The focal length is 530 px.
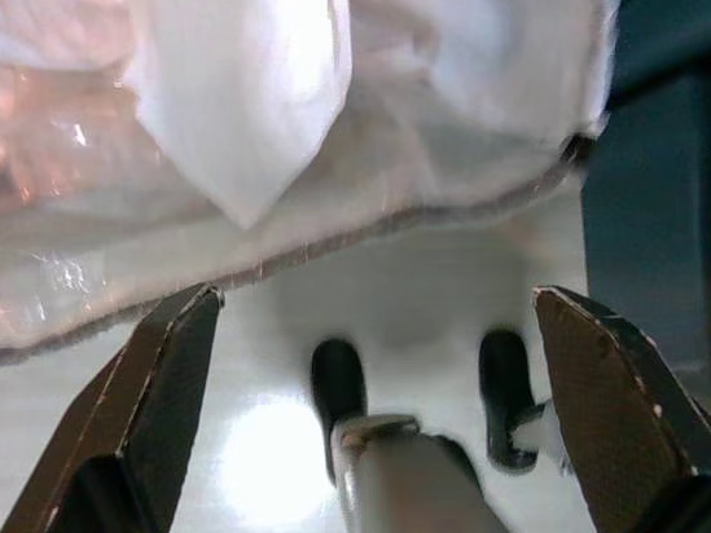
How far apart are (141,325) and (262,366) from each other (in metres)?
0.60

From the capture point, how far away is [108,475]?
0.07 m

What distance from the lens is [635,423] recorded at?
7.8 cm

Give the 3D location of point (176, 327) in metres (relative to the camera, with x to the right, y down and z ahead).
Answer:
(-0.030, 0.010, 0.088)

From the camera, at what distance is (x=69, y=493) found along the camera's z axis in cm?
6.5

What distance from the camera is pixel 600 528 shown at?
0.09 m

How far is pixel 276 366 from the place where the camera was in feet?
2.21

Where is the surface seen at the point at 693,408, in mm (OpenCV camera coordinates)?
(47, 20, 75)

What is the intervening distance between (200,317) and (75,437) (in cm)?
3.2

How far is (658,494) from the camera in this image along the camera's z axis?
73mm

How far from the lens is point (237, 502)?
0.65m

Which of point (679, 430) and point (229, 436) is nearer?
point (679, 430)

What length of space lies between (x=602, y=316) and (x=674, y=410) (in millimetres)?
21

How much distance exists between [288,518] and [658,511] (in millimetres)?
661

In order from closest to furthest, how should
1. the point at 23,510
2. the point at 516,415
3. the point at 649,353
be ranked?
the point at 23,510 < the point at 649,353 < the point at 516,415

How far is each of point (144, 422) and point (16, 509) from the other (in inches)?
0.67

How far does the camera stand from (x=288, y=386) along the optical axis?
0.67 metres

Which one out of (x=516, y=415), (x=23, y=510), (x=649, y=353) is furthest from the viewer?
(x=516, y=415)

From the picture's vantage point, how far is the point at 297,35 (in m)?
0.19

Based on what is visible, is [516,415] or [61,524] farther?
[516,415]

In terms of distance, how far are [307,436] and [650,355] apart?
0.63m

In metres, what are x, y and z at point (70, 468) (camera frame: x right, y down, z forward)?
(-0.036, 0.025, 0.066)
